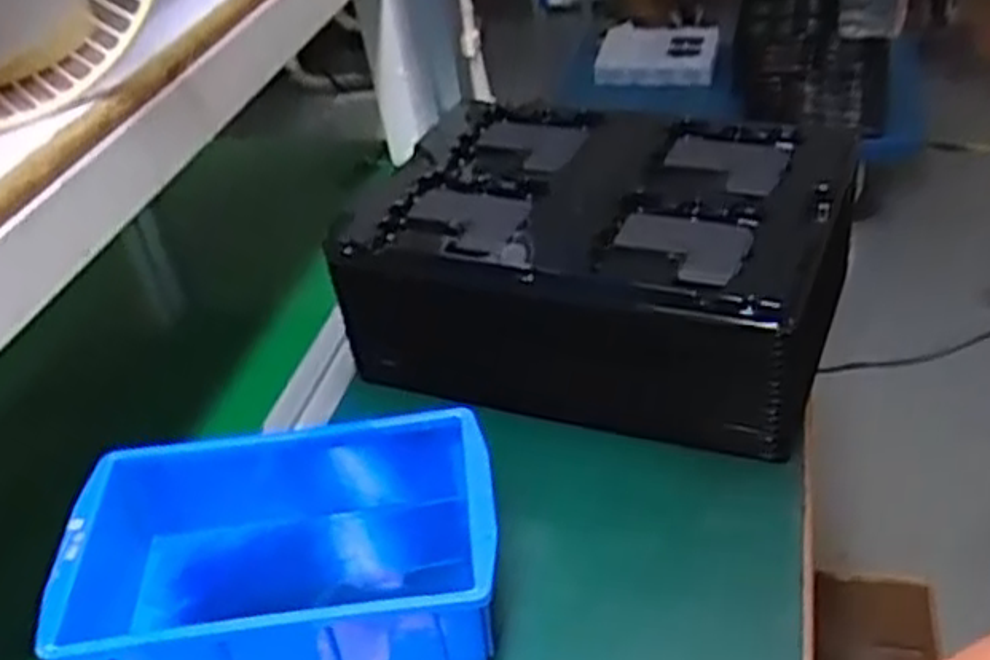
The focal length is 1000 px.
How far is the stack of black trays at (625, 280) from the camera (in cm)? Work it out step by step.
Edges: (333, 226), (833, 321)
Actual size ≈ 33.9 cm
Size in pixels = √((833 − 333)² + (321 − 226)²) = 509 px
Distance from the camera = focal length × actual size ÷ size in pixels = 1000 × 33.9 ÷ 509 = 66.6 cm
